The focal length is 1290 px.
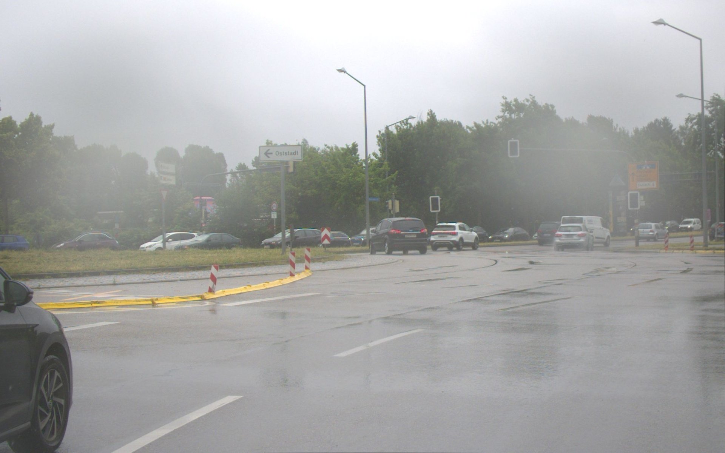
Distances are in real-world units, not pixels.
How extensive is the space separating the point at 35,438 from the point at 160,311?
37.7 feet

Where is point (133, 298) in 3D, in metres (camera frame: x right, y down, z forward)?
(-3.78, 1.27, 21.59)

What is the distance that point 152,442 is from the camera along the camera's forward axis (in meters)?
8.41

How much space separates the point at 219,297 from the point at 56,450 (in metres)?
13.5

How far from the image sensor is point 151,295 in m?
21.9

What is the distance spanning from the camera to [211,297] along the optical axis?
69.0 ft

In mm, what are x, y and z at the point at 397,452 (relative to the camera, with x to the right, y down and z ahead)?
(240, 1457, 8230)

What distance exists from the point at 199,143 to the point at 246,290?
48.6ft

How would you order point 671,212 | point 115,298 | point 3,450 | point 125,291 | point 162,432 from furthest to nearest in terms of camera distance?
point 671,212 → point 125,291 → point 115,298 → point 162,432 → point 3,450

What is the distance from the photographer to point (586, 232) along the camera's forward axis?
217 feet

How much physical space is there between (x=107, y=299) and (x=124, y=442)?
1332 cm

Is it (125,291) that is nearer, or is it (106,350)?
(106,350)

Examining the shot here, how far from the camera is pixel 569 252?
218 feet

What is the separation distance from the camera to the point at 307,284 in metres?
26.4

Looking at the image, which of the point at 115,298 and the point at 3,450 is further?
the point at 115,298

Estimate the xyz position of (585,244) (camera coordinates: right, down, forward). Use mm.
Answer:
(11572, 1172, 66567)

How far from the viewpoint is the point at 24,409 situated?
7442mm

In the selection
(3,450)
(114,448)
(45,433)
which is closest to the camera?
(3,450)

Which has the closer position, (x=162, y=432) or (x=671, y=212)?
(x=162, y=432)

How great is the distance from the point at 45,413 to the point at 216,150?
29288mm

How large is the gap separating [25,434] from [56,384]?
0.39m

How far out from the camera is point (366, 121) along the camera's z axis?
3687 cm

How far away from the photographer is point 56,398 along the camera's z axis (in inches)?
308
